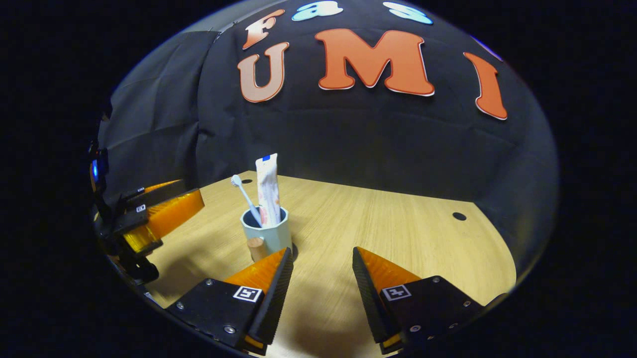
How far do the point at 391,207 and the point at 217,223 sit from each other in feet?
1.59

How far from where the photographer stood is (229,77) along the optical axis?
0.48 m

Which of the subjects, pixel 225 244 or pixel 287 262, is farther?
pixel 225 244

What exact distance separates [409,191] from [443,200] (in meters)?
0.14

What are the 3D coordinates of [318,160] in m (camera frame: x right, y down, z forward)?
(-0.003, -0.094, 0.578)

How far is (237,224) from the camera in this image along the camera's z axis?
0.35 metres

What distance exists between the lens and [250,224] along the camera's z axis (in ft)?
0.82

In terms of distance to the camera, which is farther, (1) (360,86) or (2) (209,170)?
(2) (209,170)

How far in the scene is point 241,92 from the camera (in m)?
0.53

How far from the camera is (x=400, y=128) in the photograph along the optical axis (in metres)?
0.41

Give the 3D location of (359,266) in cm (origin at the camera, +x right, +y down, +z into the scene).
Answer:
(3.2, 7.5, 10.9)

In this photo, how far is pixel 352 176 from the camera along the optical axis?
56.5cm

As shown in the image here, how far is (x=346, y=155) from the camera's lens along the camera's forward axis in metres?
0.53

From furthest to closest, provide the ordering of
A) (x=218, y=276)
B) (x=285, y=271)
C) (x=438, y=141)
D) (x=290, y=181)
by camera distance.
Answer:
(x=290, y=181) → (x=438, y=141) → (x=218, y=276) → (x=285, y=271)

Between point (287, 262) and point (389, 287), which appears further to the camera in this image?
point (287, 262)

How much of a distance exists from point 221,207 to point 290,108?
0.44 meters

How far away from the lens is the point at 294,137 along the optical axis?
56.0cm

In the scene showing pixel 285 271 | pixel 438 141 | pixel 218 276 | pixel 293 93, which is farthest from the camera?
pixel 293 93

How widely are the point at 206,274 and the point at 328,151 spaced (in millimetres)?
530

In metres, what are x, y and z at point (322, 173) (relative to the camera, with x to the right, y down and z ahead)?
(0.012, -0.044, 0.603)

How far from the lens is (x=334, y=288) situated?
0.19 metres

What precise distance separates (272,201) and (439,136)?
1.618ft

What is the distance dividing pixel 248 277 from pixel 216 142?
890 mm
